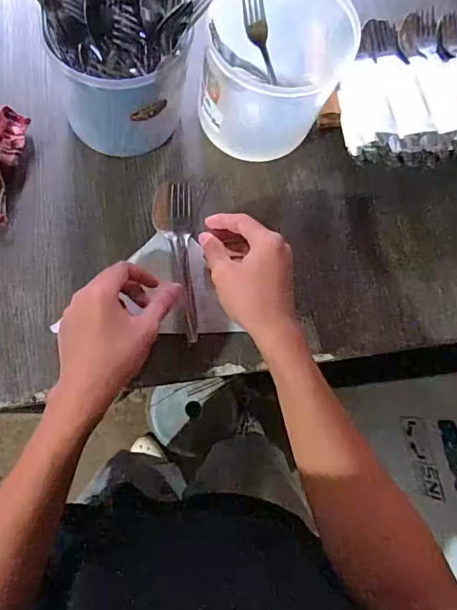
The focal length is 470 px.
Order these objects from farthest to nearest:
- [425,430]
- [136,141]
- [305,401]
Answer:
1. [425,430]
2. [136,141]
3. [305,401]

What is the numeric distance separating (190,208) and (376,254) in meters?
0.21

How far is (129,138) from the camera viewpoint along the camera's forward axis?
0.50 meters

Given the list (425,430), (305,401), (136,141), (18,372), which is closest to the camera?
(305,401)

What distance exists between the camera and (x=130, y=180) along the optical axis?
0.51 meters

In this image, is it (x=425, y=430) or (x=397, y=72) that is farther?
(x=425, y=430)

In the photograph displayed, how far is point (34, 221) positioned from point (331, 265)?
13.10 inches

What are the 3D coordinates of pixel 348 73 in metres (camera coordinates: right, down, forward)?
(0.134, -0.263, 0.526)

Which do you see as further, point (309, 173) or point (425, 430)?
point (425, 430)

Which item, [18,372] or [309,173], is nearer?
[18,372]

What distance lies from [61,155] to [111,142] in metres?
0.06

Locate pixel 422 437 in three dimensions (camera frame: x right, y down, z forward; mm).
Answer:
(312, 213, 832)

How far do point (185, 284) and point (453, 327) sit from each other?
290 millimetres

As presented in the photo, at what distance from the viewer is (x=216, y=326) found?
492 mm

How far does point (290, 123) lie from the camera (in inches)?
20.70

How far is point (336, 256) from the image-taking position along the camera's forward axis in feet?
1.76

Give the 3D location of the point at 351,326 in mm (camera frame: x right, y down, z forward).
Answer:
(130, 21, 525)

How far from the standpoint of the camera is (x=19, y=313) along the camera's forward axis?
1.519 ft

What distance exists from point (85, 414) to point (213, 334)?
0.17m

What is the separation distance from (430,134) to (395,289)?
0.546 feet

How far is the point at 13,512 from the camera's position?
1.144 ft

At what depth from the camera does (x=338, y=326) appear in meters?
0.52

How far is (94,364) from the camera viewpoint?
1.248 ft
